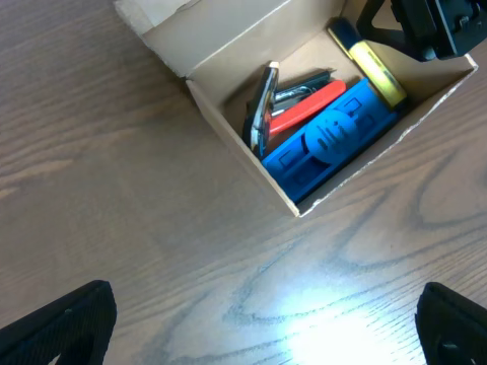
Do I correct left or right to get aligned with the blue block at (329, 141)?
From what I can see, right.

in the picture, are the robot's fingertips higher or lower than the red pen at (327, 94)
The robot's fingertips are lower in the picture.

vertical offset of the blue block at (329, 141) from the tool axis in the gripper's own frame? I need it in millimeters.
In the gripper's own frame, the vertical correction needed to align with the blue block at (329, 141) is 32 millimeters down.

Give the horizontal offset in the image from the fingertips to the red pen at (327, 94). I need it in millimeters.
64 millimeters to the right to line up with the red pen at (327, 94).

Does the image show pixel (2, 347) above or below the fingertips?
Pixel (2, 347) appears below the fingertips in the image.

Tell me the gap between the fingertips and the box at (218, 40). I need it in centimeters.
The fingertips are 21.8 centimeters from the box at (218, 40).

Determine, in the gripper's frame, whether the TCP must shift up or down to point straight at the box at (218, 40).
In the gripper frame, the vertical direction toward the box at (218, 40) is up.

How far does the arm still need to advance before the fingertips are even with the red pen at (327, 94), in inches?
About 10.5 inches, forward only.

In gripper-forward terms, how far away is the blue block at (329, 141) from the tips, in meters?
0.237 meters along the approach axis.

